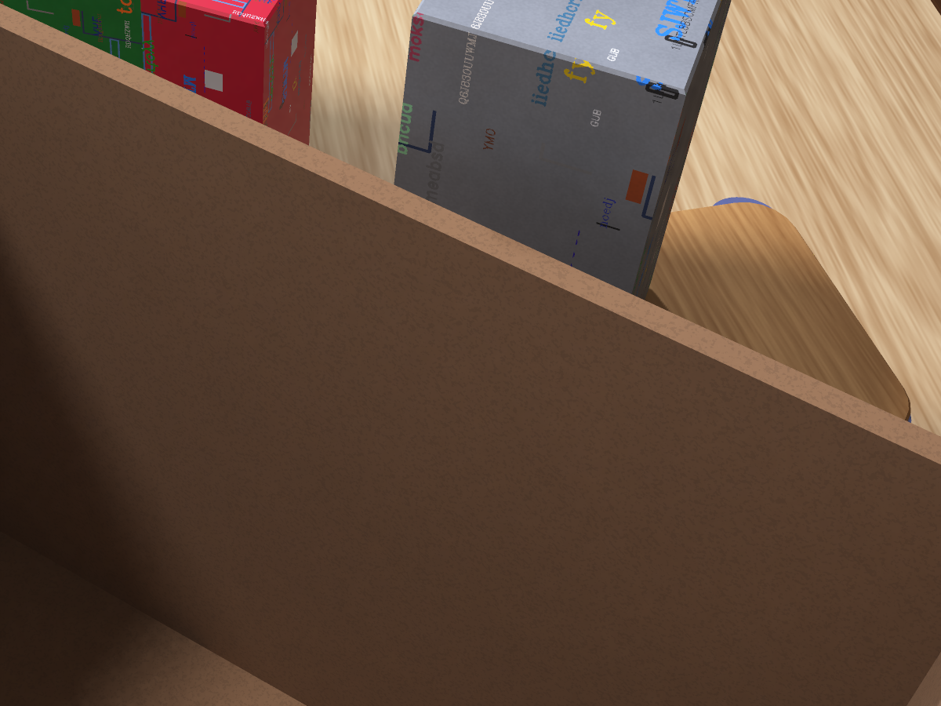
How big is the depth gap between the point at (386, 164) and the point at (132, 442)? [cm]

23.5 cm

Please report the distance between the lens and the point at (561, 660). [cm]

40.1 cm

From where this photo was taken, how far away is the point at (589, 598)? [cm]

37.8 cm

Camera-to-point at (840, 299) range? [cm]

50.9 cm

